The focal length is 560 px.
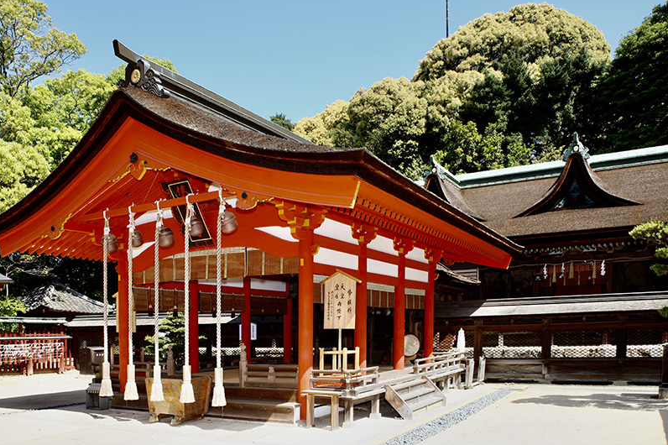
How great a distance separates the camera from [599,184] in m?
18.8

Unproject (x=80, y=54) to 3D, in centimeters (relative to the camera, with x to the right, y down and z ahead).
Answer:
(-1400, -928, 3113)

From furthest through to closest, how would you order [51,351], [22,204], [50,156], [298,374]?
[50,156] → [51,351] → [22,204] → [298,374]

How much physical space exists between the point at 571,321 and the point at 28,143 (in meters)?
24.1

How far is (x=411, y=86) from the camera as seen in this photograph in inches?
1596

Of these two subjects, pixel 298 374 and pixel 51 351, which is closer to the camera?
pixel 298 374

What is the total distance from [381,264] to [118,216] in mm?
5545

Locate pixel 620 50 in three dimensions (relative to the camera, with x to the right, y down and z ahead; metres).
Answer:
(17.45, -10.45, 34.29)

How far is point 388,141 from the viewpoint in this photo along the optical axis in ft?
123

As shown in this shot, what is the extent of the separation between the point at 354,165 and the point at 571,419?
253 inches

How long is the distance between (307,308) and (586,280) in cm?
1245

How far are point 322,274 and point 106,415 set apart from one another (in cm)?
491

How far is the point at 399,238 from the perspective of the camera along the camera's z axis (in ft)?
39.1

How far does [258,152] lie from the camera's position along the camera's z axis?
8.50 meters

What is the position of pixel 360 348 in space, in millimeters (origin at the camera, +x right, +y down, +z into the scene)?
(488, 2329, 10411)

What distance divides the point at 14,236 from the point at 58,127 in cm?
2049

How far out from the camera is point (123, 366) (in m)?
11.5

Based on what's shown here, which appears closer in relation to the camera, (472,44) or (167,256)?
(167,256)

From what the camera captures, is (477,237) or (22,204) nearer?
(22,204)

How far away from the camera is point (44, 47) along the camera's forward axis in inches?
1176

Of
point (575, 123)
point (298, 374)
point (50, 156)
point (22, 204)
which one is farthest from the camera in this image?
point (575, 123)

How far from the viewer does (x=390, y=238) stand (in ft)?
39.2

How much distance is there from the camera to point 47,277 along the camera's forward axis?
31.7 metres
